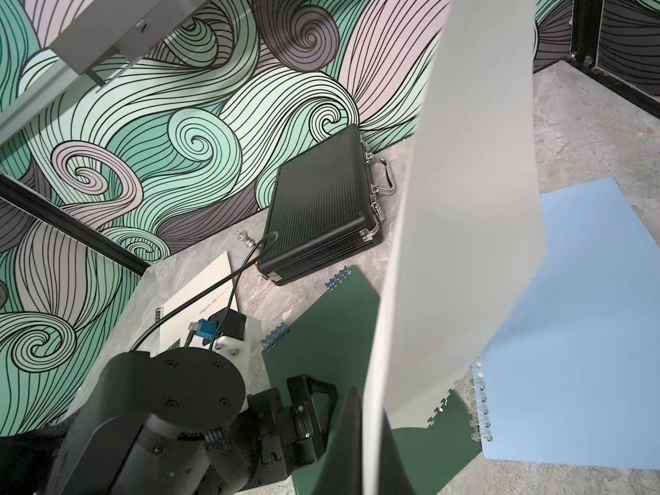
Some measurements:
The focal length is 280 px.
Work out how far the surface at (157, 16) is from the camera's viewpoint. Answer: 15.0 inches
From where the camera stands, is the surface at (249, 296) or the surface at (548, 316) closer? Answer: the surface at (548, 316)
Is the surface at (592, 144) nearer than 8 inches to the camera or not? Answer: no
In this picture, how far from the camera is the surface at (188, 136)? Answer: 25.5 inches
how far the surface at (659, 39) from the surface at (157, 16) Answer: 26.5 inches
